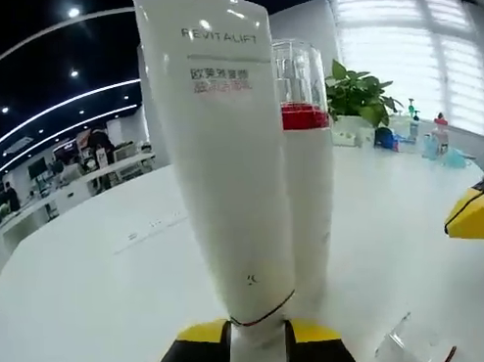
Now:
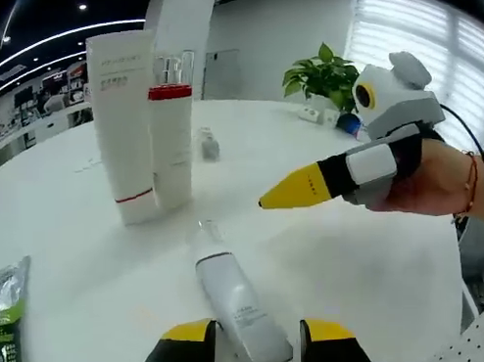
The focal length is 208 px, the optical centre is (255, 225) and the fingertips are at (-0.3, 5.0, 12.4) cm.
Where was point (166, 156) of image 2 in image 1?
[308, 229]
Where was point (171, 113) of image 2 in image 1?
[311, 154]
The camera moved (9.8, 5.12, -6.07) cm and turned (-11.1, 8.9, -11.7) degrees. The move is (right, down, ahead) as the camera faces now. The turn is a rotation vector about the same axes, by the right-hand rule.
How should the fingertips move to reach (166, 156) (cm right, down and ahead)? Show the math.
In image 1: (308, 229)
Lens distortion: too large to triangulate
Depth by eye ≈ 17.9 cm
Right of the camera ≈ -8.6 cm
Down from the camera ≈ -6.7 cm
Offset = (right, down, depth) - fingertips = (-8.6, -6.7, 17.9) - (-0.3, 5.0, 12.4) = (-8.3, -11.7, 5.5) cm
Between the fingers? no
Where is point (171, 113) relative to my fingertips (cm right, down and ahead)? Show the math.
In image 1: (311, 154)
Lens distortion: too large to triangulate
Depth by eye ≈ 15.5 cm
Right of the camera ≈ -7.5 cm
Down from the camera ≈ -10.1 cm
Offset = (right, down, depth) - fingertips = (-7.5, -10.1, 15.5) - (-0.3, 5.0, 12.4) = (-7.2, -15.1, 3.1) cm
Between the fingers? no
